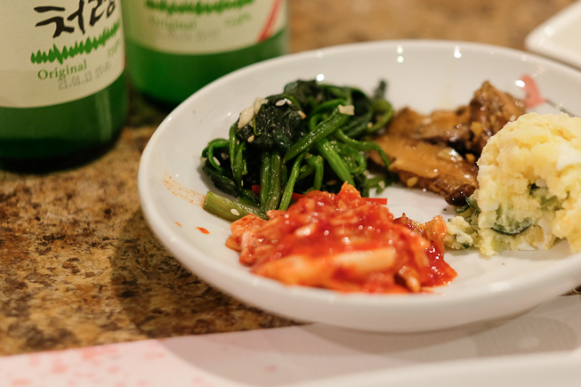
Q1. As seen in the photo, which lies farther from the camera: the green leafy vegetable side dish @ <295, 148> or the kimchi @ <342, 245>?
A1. The green leafy vegetable side dish

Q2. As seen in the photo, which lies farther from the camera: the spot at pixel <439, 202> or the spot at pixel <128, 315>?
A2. The spot at pixel <439, 202>

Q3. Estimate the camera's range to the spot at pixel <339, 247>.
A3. Roughly 306 mm

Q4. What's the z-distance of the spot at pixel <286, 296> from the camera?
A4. Roughly 285 mm

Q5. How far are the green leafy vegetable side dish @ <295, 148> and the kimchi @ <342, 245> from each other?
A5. Roughly 66 mm

